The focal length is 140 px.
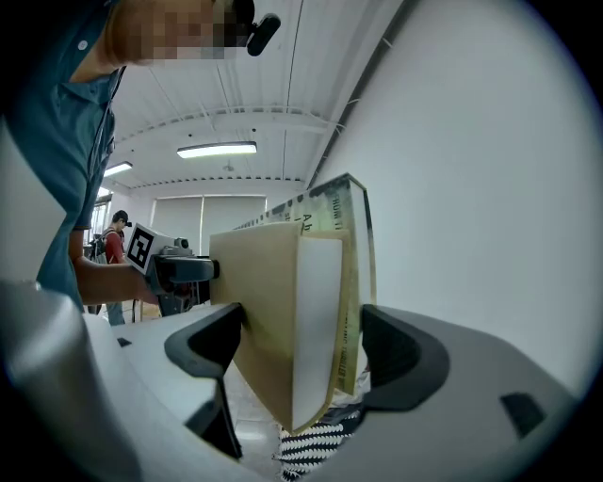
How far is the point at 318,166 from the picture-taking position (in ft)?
7.98

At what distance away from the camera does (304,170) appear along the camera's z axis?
283.8 cm

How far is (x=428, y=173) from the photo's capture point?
524 millimetres

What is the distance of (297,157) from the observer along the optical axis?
7.805 feet

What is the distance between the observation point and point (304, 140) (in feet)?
6.29

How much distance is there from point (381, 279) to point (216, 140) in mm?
2710

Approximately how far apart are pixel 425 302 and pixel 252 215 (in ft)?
11.31

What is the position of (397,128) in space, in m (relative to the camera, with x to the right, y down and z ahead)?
(0.591, -0.697, 0.665)

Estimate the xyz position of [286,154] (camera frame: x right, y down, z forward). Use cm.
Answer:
(-28.4, -147.9, 228.2)

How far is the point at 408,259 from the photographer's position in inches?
26.34

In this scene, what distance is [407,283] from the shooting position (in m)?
0.66

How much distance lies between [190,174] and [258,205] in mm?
1794

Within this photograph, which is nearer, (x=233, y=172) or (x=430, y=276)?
(x=430, y=276)

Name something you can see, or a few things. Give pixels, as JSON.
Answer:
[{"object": "thick tan hardcover book", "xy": [274, 310]}]

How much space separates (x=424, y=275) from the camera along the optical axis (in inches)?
21.89

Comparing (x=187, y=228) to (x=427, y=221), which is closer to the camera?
(x=427, y=221)

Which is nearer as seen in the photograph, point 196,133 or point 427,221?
point 427,221

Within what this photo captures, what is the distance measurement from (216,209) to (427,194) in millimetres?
3885
